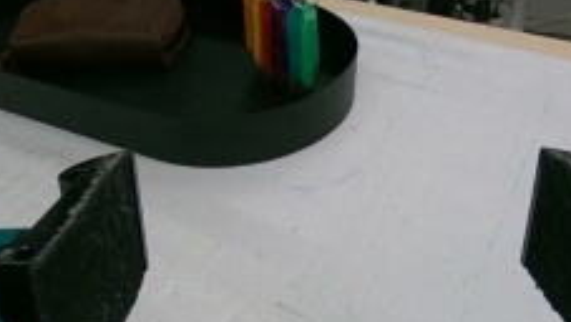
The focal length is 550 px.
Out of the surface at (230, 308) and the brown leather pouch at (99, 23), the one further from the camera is the brown leather pouch at (99, 23).
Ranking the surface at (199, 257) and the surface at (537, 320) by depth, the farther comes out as the surface at (199, 257).
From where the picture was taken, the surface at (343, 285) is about 21.5 centimeters away.
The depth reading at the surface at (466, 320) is 19.9 centimeters.
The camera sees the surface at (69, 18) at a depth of 36.6 centimeters.
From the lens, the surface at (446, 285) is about 21.3 centimeters away.
